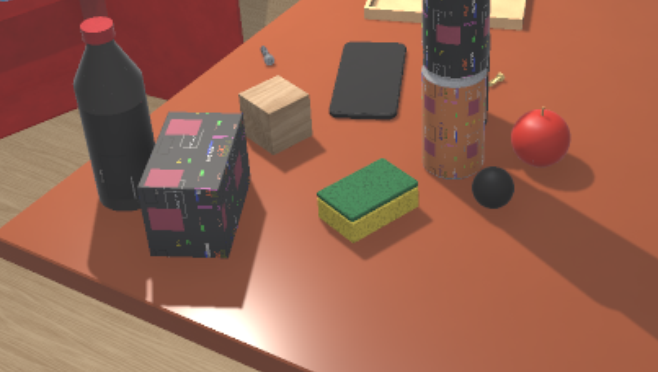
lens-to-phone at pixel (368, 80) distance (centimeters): 129.8
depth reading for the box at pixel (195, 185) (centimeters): 102.9
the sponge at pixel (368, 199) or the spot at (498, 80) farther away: spot at (498, 80)
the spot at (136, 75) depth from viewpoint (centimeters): 107.2
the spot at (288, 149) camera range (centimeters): 121.1
